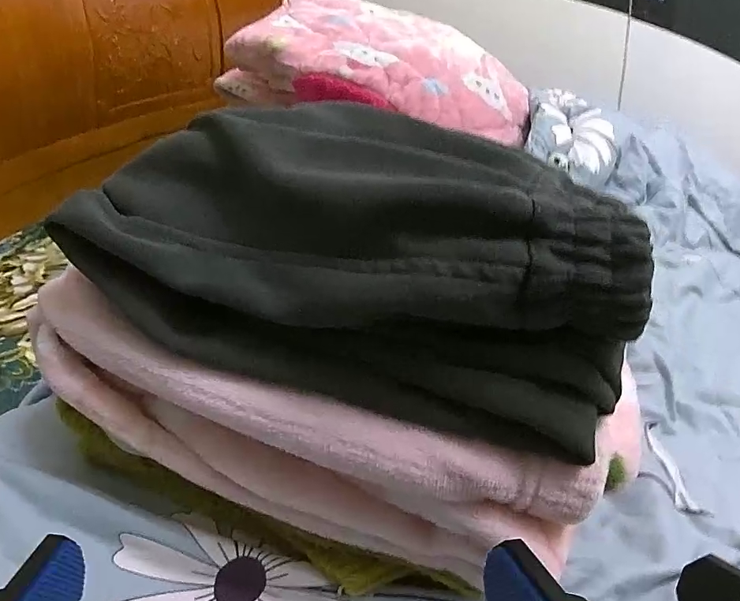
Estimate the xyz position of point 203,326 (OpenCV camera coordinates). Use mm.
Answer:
(-63, 9, 177)

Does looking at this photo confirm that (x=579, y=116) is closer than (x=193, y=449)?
No

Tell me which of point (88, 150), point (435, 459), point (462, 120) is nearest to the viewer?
point (435, 459)

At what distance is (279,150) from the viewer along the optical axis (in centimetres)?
18.6

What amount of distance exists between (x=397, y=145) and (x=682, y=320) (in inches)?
17.29

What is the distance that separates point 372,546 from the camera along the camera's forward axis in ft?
0.605

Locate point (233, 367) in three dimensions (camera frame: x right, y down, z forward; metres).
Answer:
(-0.050, 0.024, 0.174)

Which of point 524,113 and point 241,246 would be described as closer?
point 241,246

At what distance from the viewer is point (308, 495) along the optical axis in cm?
18.0

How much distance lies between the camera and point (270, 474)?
0.182m

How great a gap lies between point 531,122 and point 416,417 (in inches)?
21.52

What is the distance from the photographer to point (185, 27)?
2.724 ft

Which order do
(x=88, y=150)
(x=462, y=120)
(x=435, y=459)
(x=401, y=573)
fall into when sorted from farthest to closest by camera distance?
1. (x=88, y=150)
2. (x=462, y=120)
3. (x=401, y=573)
4. (x=435, y=459)

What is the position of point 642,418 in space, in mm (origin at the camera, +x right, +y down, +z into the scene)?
(221, 80, 337)

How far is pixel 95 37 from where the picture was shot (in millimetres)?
649

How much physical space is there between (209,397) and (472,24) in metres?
1.734

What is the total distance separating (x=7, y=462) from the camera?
0.734 ft

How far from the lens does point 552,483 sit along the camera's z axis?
15.4 centimetres

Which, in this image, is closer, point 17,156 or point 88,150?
point 17,156

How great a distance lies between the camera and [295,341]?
17.6 cm

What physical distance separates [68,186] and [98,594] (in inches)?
28.32

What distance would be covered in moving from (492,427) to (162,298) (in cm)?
13.4

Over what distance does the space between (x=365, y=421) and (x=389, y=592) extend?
9.8 cm
